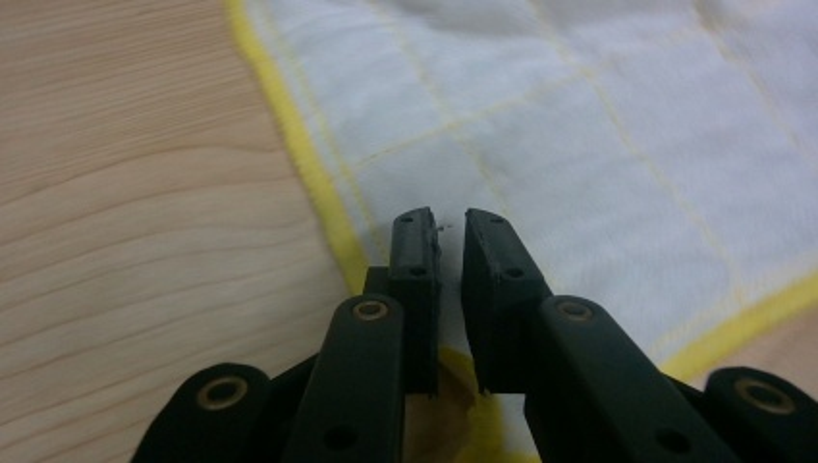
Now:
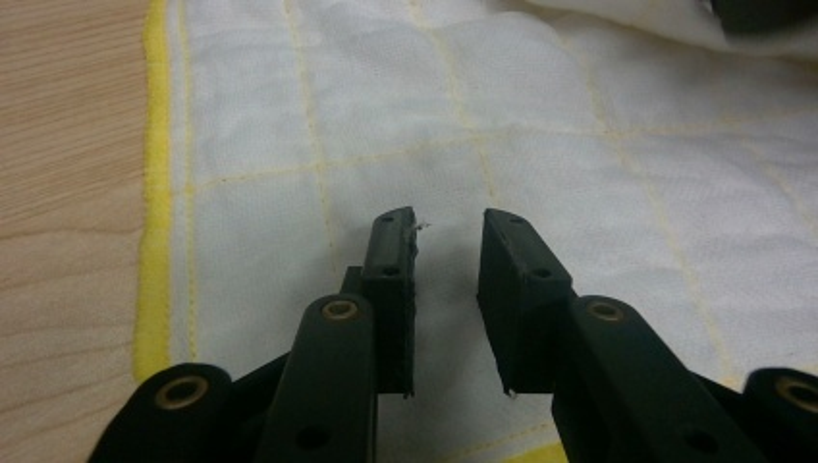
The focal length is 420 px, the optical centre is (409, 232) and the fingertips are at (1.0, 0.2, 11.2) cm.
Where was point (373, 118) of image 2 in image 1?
[487, 72]
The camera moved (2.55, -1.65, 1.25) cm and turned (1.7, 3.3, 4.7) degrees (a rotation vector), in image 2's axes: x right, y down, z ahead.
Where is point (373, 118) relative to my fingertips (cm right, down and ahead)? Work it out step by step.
Same point in image 1: (487, 72)
Lens distortion: small
Without the rotation = (487, 72) rotated by (-1.7, -3.3, -4.7) degrees = (449, 83)
Shift in x = 449 - 373 = 76 px
Pixels from centre = 449 - 409 = 40 px
Depth = (focal length * move right - pixels from centre * move ahead) / shift = (420 * 2.55 - 40 * 1.25) / 76 = (1071 - 50) / 76 = 1021 / 76 = 13.4 cm
Right of the camera = (x - centre x) * depth / focal length = (373 - 409) * 13.4 / 420 = -1.1 cm
Down from the camera = (y - centre y) * depth / focal length = (118 - 232) * 13.4 / 420 = -3.6 cm
Offset = (right, down, depth) - fingertips = (-1.1, -3.6, 13.4) - (1.0, 0.2, 11.2) = (-2.1, -3.8, 2.2) cm
Between the fingers? no
